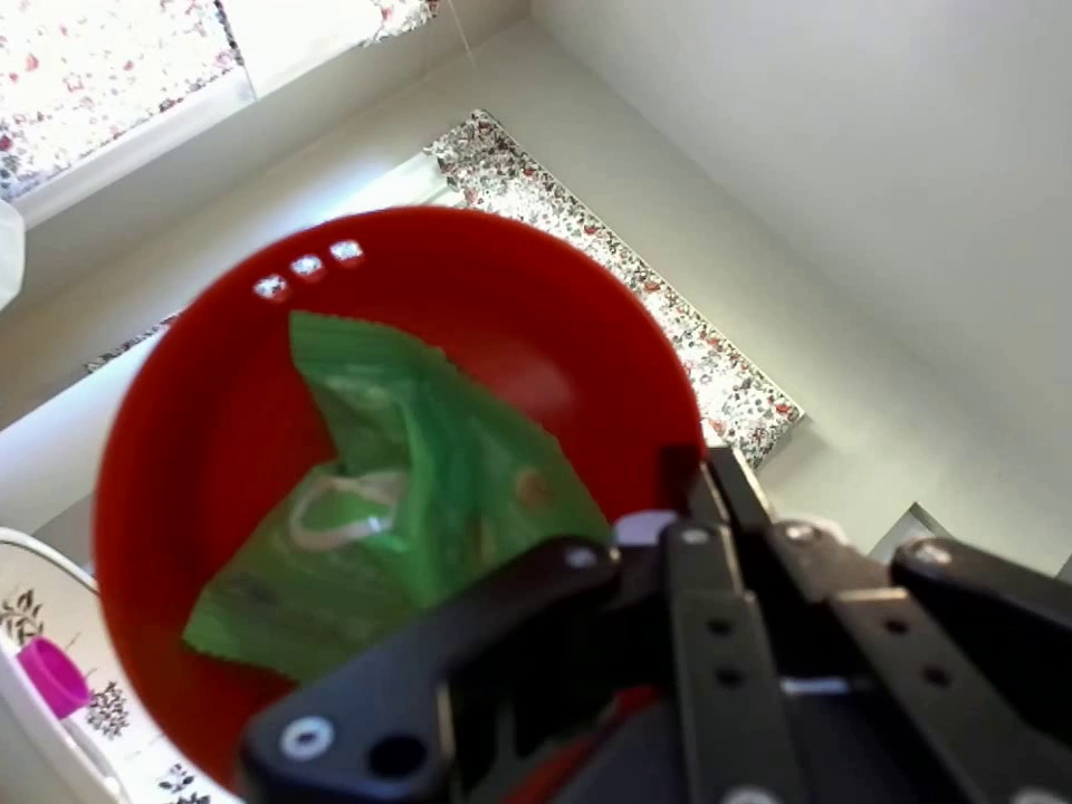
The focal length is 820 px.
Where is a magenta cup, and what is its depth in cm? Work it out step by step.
Pixel: (54, 673)
Edges: (30, 639), (77, 708)
Span in pixels = √((77 - 30)² + (708 - 639)²) = 83 px
Physical span ≈ 5.8 cm
Depth = focal length × physical span / span in pixels = 820 × 5.8 / 83 = 57.3 cm
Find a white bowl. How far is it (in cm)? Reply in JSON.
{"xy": [19, 593], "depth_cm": 60.6}
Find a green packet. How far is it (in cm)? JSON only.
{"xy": [292, 587], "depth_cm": 16.5}
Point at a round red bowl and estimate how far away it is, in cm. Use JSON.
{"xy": [460, 277], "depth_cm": 19.0}
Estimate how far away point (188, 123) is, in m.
1.97
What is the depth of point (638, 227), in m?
2.43
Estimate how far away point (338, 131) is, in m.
2.46
